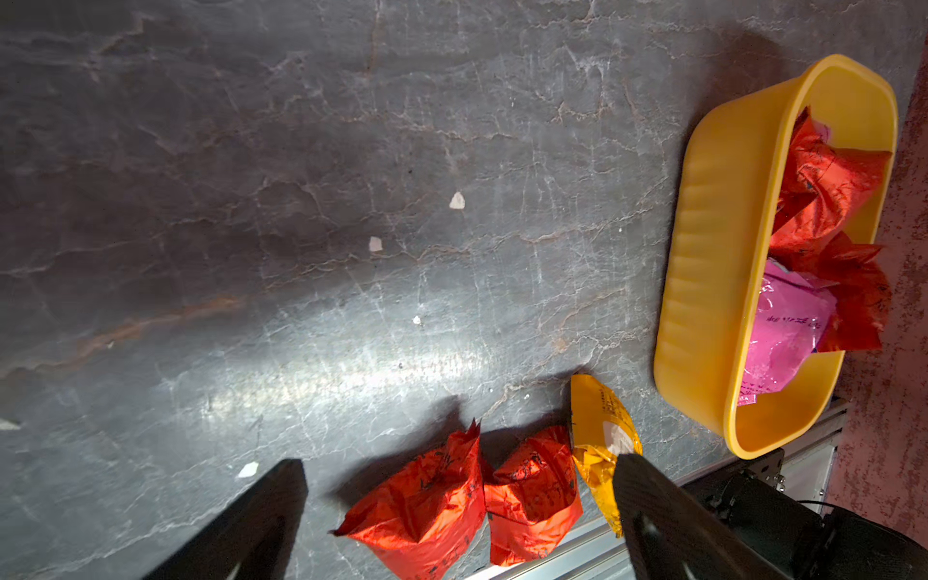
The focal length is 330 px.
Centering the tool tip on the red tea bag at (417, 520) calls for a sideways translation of 0.8 in to the left.
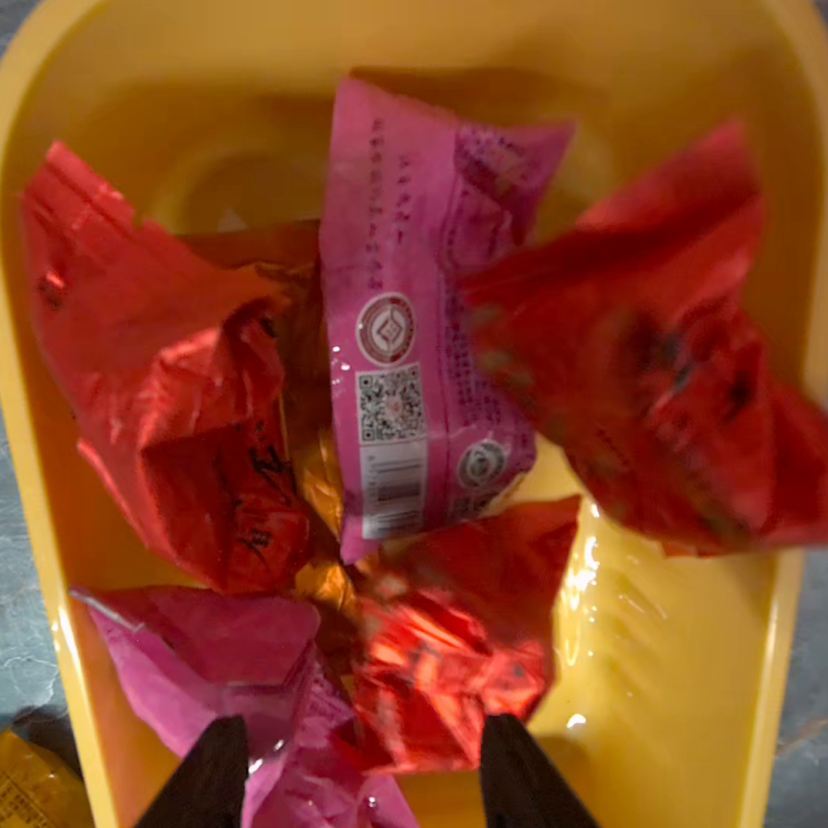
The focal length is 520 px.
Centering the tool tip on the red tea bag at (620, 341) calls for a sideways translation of 1.8 in to the right.
